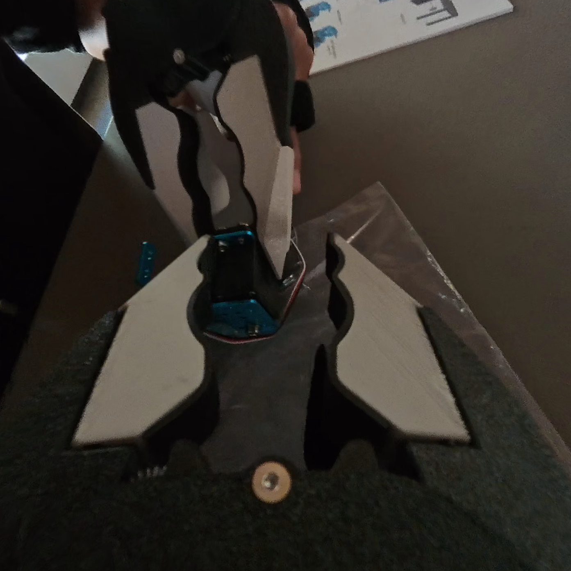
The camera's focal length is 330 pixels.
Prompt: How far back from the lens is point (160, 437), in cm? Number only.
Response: 6.4

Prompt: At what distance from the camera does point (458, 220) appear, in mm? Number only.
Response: 189

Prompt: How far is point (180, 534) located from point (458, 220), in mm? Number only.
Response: 195

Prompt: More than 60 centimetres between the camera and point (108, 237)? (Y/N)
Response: N

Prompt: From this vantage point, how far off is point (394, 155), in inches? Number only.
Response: 8.6

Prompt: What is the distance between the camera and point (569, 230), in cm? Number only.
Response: 17.2

